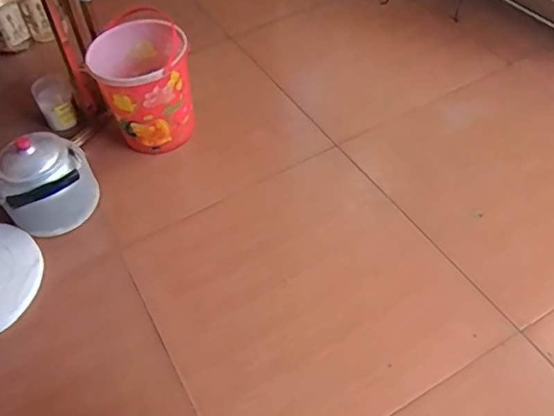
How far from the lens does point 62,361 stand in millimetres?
1019

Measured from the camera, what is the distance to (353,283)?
110.3 centimetres

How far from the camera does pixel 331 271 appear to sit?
1116mm

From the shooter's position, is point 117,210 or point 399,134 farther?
point 399,134

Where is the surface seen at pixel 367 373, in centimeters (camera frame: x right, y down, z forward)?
(16.2, 30.0, 98.1)

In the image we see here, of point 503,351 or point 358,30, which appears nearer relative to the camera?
point 503,351

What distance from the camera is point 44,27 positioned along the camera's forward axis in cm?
150.3

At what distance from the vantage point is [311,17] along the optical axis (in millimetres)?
1765

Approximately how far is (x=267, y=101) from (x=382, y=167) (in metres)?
0.333

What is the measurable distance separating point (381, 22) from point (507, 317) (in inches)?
42.17

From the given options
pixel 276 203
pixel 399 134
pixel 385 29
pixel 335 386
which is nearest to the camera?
pixel 335 386

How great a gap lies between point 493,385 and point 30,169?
986 mm

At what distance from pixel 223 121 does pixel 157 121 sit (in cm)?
17.4

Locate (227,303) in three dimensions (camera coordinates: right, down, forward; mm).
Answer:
(-102, 193, 1081)

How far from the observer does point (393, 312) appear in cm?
106.4

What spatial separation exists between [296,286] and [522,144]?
2.349ft

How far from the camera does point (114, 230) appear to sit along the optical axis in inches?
46.53

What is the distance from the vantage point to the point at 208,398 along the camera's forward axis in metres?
0.978

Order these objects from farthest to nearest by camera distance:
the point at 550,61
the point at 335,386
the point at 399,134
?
the point at 550,61 > the point at 399,134 > the point at 335,386

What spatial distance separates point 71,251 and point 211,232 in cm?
31.4

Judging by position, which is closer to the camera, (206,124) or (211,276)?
(211,276)

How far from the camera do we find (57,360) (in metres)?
1.019

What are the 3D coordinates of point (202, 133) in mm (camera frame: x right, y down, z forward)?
(-187, -186, 1319)
